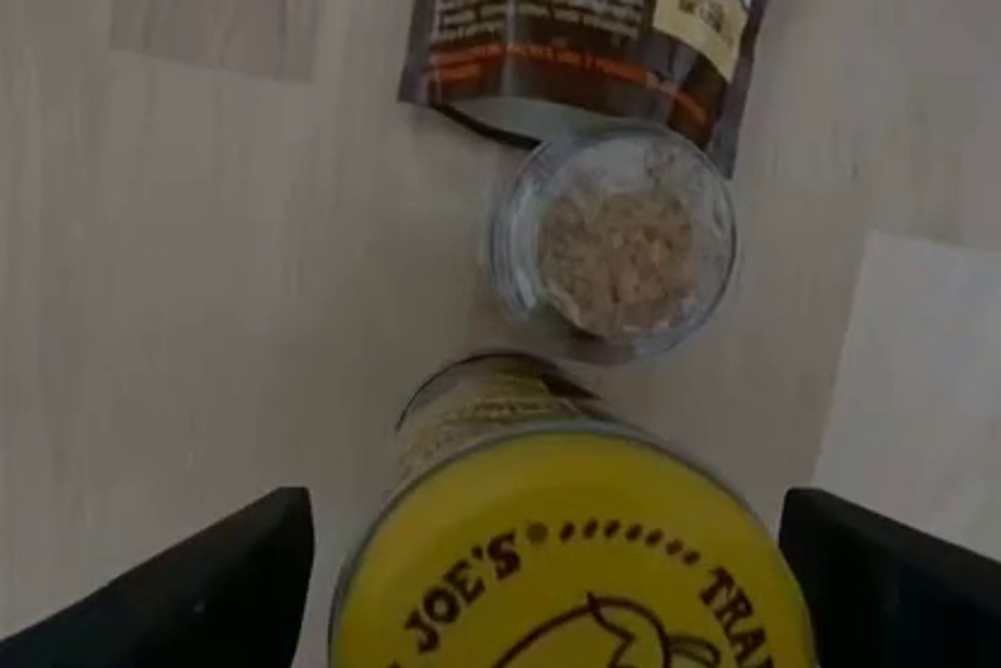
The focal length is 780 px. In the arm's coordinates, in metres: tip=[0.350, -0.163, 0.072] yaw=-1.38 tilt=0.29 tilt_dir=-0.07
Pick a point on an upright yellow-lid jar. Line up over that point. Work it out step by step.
Upright yellow-lid jar: at (553, 613)
Where the gripper would land: (553, 527)
Error right in the picture ≈ -0.006 m
Error up in the picture ≈ 0.001 m
Picture right, in the arm's axes = (cos(yaw), sin(yaw)) = (cos(-1.38), sin(-1.38)) = (0.190, -0.982)
Picture up, in the arm's axes = (-sin(yaw), cos(yaw)) = (0.982, 0.190)
Move = error right × picture right + error up × picture up = -0.006 × (0.190, -0.982) + 0.001 × (0.982, 0.190) = (0.000, 0.006) m
Goal = tip + move = (0.350, -0.163) + (0.000, 0.006) = (0.350, -0.157) m
Distance to move = √(0.000² + 0.006²) = 0.006 m
Lined up before the move (within 0.02 m)? 0.006 < 0.02, so yes
